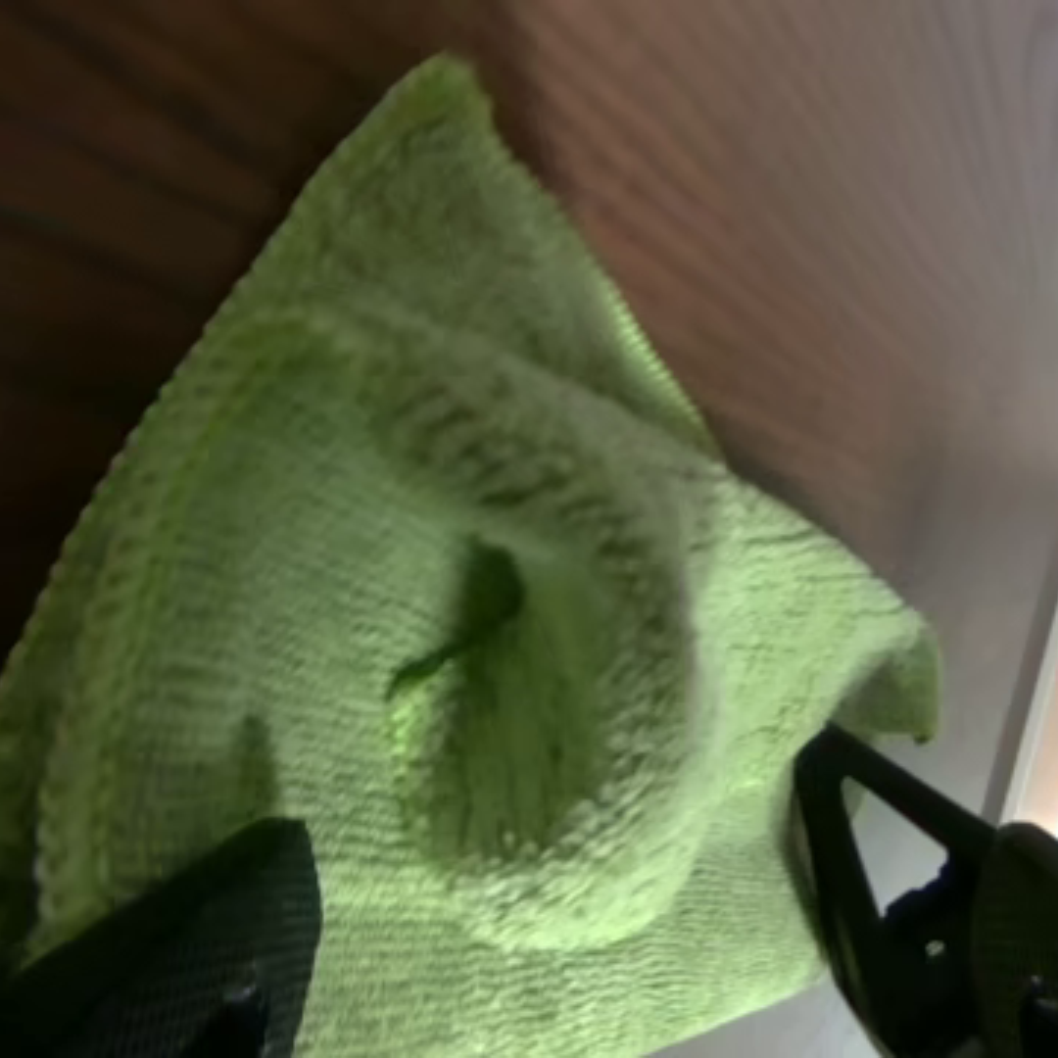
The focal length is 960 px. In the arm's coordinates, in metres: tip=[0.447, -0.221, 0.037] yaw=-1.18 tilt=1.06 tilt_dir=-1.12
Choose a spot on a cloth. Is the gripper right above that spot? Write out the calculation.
Cloth: pixel (439, 621)
Going straight down, the gripper lands at: (530, 827)
Gap right in the picture ≈ 0.012 m, ignoring height (the point only appears left of the landing spot because of the viewpoint)
Gap up in the picture ≈ 0.013 m
Picture right, in the arm's axes = (cos(yaw), sin(yaw)) = (cos(-1.18), sin(-1.18)) = (0.381, -0.925)
Picture up, in the arm's axes = (-sin(yaw), cos(yaw)) = (0.925, 0.381)
Move = gap right · picture right + gap up · picture up = 0.012 · (0.381, -0.925) + 0.013 · (0.925, 0.381) = (0.017, -0.006) m
Goal = tip + move = (0.447, -0.221) + (0.017, -0.006) = (0.464, -0.227) m
Distance to move = √(0.017² + (-0.006)²) = 0.018 m
Lined up (within 0.02 m)? 0.018 < 0.02, so yes
